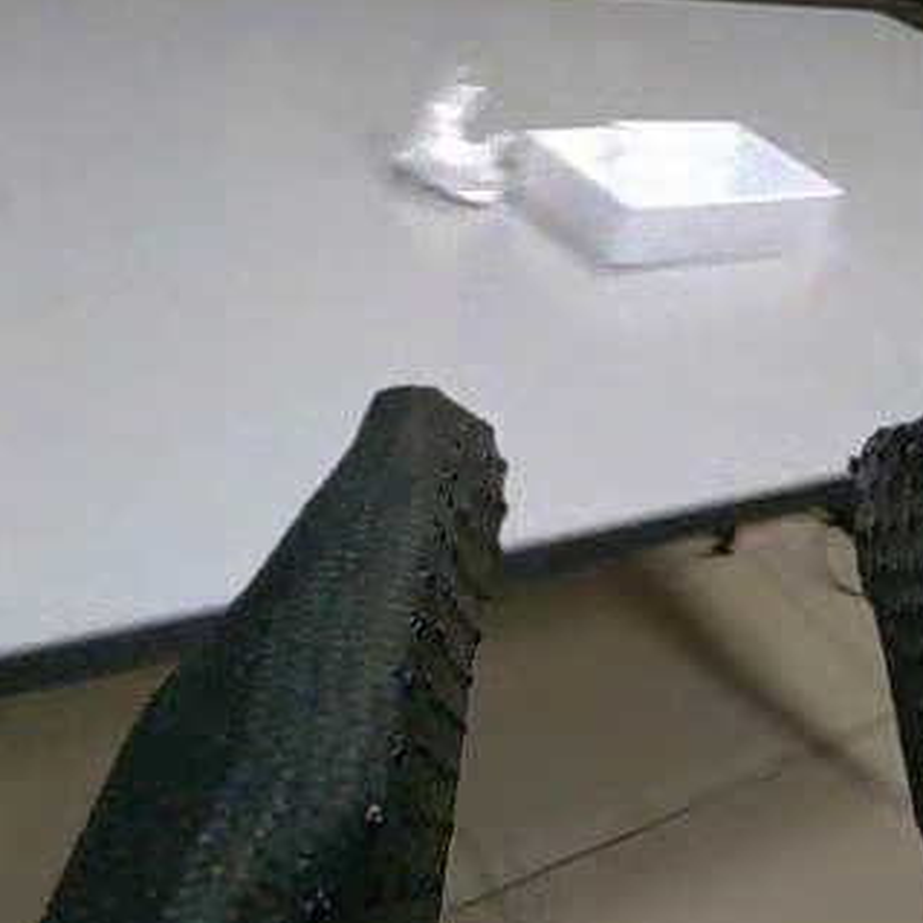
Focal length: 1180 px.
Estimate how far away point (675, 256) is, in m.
0.557
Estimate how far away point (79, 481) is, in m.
0.342
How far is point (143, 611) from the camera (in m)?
0.300
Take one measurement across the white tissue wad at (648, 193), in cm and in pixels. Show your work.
True span: about 17.1 cm
Endpoints: (513, 193), (840, 193)
Span in pixels = 840 - 513 = 327 px
